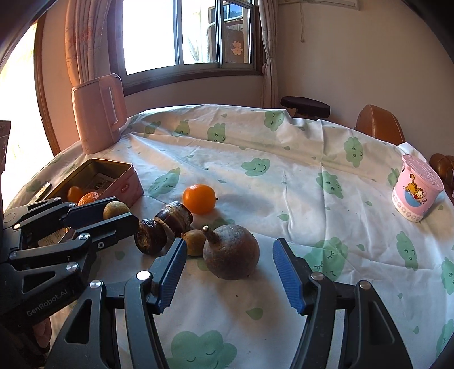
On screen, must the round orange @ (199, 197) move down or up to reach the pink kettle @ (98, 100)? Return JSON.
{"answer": "up"}
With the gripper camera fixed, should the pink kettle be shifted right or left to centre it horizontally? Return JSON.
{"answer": "right"}
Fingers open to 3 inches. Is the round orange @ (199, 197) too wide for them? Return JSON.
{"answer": false}
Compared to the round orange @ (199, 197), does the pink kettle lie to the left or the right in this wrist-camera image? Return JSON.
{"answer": "left"}
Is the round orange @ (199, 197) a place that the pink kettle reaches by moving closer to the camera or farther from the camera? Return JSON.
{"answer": "closer"}
